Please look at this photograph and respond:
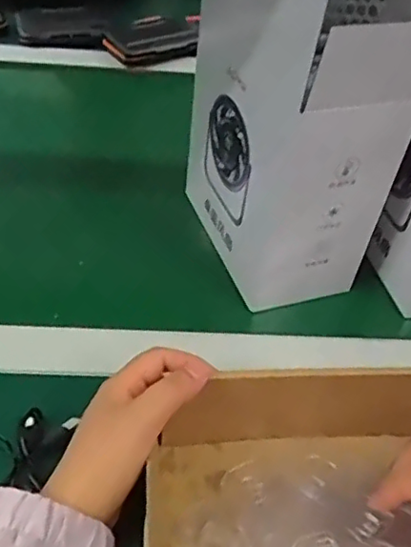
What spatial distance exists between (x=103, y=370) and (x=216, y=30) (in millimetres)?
270

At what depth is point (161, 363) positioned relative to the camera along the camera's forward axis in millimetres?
376

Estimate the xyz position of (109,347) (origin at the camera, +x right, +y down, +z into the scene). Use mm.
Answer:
(-72, 55, 462)

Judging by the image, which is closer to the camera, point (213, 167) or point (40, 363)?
point (40, 363)

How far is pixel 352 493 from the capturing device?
0.37 meters

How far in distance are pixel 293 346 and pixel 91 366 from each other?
15.5cm

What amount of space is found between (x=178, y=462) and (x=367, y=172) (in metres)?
0.23

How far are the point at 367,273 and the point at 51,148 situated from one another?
0.37m

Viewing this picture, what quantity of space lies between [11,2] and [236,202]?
64.8 centimetres

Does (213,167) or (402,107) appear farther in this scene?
(213,167)

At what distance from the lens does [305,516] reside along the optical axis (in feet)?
1.23

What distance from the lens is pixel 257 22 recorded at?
0.42m

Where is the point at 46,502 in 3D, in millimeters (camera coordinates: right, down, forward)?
(-79, 114, 308)

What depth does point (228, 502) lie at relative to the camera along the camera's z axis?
15.46 inches

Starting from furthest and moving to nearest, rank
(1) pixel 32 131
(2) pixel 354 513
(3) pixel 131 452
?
(1) pixel 32 131 → (2) pixel 354 513 → (3) pixel 131 452

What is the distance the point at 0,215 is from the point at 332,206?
1.037ft

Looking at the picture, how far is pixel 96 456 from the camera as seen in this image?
0.33 m

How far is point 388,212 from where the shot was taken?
52.0 centimetres

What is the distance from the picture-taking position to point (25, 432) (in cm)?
39.8

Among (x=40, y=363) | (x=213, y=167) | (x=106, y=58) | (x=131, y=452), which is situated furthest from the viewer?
(x=106, y=58)

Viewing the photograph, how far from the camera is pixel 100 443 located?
12.98 inches

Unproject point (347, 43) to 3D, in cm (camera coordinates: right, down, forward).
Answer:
(7.8, -12.6, 33.8)

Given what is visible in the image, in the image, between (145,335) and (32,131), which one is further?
(32,131)
